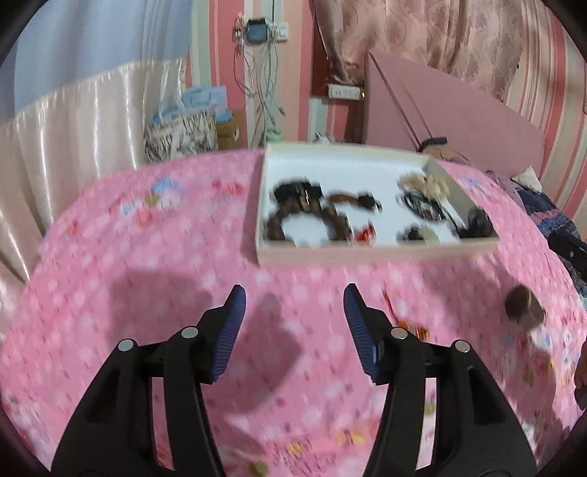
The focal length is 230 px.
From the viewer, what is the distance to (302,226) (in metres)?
0.265

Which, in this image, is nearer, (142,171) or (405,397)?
(405,397)

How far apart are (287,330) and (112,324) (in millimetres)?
172

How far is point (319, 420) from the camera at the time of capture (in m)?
0.121

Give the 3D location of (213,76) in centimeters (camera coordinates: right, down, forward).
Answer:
(-34.8, -68.6, 76.8)

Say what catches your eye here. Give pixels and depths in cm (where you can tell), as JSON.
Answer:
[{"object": "pink flowered bedspread", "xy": [128, 275], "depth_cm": 19.6}, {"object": "shallow white tray", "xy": [374, 252], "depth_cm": 21.0}, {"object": "black scrunchie", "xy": [293, 191], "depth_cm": 28.5}, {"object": "patterned bag", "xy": [180, 137], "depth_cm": 55.2}, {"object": "brown bead bracelet", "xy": [282, 226]}, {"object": "cream flower hair tie", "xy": [427, 183]}]

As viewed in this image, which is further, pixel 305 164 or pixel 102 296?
pixel 305 164

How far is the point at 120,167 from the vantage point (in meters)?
0.417

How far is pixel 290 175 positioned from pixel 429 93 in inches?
38.80

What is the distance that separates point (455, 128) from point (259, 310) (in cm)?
129.2

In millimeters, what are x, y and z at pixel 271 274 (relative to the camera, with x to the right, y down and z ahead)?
(-22, 39, 219)

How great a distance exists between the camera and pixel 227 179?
336mm

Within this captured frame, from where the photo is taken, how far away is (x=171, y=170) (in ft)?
1.150

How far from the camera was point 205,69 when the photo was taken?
2.423ft

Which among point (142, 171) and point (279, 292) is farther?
point (142, 171)

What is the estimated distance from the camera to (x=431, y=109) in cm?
83.2

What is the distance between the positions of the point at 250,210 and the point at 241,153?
175 millimetres

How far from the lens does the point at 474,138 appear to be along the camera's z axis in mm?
914
